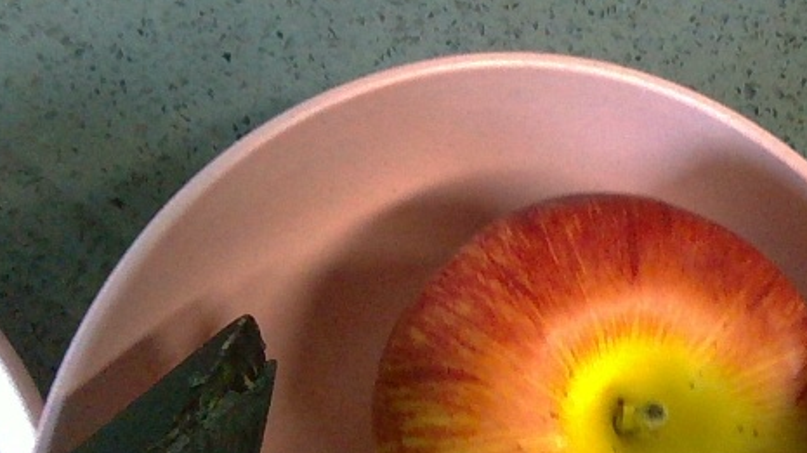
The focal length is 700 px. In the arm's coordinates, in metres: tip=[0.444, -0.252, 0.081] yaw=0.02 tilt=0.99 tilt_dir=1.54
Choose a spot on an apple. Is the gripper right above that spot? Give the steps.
Apple: pixel (611, 413)
Spot straight below the gripper: (541, 325)
Gap right in the image ≈ 0.007 m
Gap up in the image ≈ -0.013 m
Image right, in the arm's axes = (cos(yaw), sin(yaw)) = (cos(0.02), sin(0.02)) = (1.000, 0.020)
Image up, in the arm's axes = (-sin(yaw), cos(yaw)) = (-0.020, 1.000)
Move = gap right * image right + gap up * image up = 0.007 * (1.000, 0.020) + (-0.013) * (-0.020, 1.000) = (0.007, -0.013) m
Goal = tip + move = (0.444, -0.252) + (0.007, -0.013) = (0.451, -0.265) m
Distance to move = sqrt(0.007^2 + (-0.013)^2) = 0.015 m
Lined up (within 0.02 m)? 0.015 < 0.02, so yes
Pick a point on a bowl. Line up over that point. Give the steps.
Bowl: pixel (448, 153)
Spot straight below the gripper: (541, 325)
Gap right in the image ≈ -0.014 m
Gap up in the image ≈ 0.035 m
Image right, in the arm's axes = (cos(yaw), sin(yaw)) = (cos(0.02), sin(0.02)) = (1.000, 0.020)
Image up, in the arm's axes = (-sin(yaw), cos(yaw)) = (-0.020, 1.000)
Move = gap right * image right + gap up * image up = -0.014 * (1.000, 0.020) + 0.035 * (-0.020, 1.000) = (-0.015, 0.035) m
Goal = tip + move = (0.444, -0.252) + (-0.015, 0.035) = (0.429, -0.217) m
Distance to move = sqrt((-0.015)^2 + 0.035^2) = 0.038 m
Lined up already (within 0.02 m)? 0.038 >= 0.02, so no
